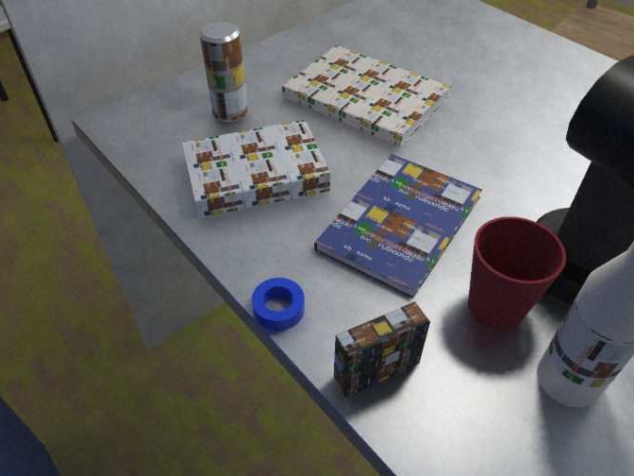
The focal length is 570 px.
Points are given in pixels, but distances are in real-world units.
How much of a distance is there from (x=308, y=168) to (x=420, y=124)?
0.674ft

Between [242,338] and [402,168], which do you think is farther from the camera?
[242,338]

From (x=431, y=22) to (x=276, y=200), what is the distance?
1.726 ft

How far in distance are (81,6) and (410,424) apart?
0.744 m

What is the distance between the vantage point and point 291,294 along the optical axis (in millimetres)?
610

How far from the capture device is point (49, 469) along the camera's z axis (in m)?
1.140

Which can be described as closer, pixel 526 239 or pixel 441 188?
pixel 526 239

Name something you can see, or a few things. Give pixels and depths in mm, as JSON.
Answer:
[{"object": "cup", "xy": [516, 260], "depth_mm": 606}, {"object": "can", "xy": [225, 71], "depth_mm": 773}, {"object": "bottle", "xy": [618, 307], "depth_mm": 442}, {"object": "book", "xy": [367, 93], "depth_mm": 853}]

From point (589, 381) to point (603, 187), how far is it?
0.586ft

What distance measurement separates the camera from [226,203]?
2.316 feet

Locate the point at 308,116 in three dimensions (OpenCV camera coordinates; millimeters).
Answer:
(-14, -180, 850)

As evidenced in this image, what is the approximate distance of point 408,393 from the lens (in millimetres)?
554

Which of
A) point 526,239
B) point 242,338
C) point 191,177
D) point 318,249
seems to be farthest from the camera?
point 242,338

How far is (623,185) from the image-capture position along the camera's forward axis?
52.8cm

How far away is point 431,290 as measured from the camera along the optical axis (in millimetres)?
637

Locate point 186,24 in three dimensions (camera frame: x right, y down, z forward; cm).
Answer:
(-22.5, -36.7, 97.4)

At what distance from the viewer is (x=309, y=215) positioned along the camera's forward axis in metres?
0.713

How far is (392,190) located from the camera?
0.723 meters
